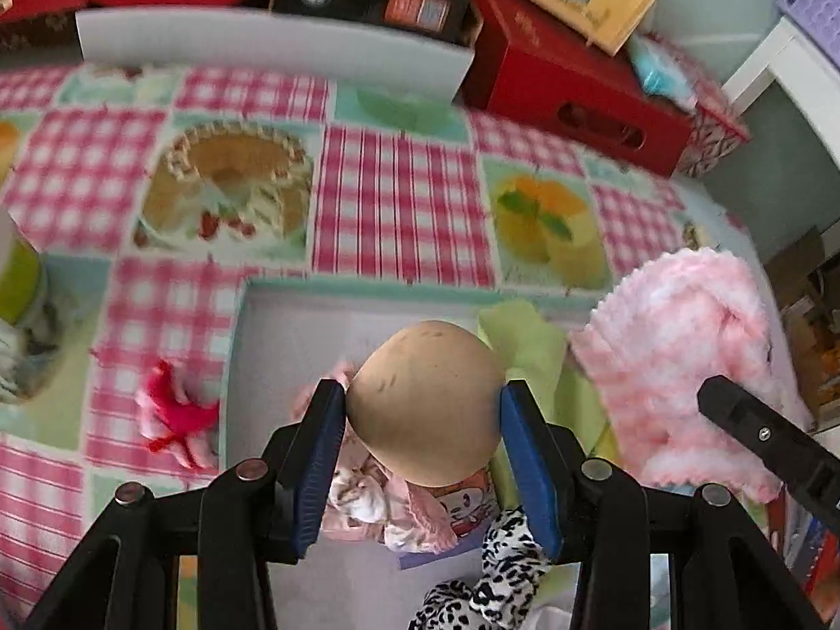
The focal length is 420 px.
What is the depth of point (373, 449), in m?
0.12
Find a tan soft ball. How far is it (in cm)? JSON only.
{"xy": [422, 404], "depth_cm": 11.4}
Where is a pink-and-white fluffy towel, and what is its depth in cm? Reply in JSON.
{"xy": [688, 318], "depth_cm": 15.6}
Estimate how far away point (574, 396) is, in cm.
23.5
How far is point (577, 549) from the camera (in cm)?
6.1
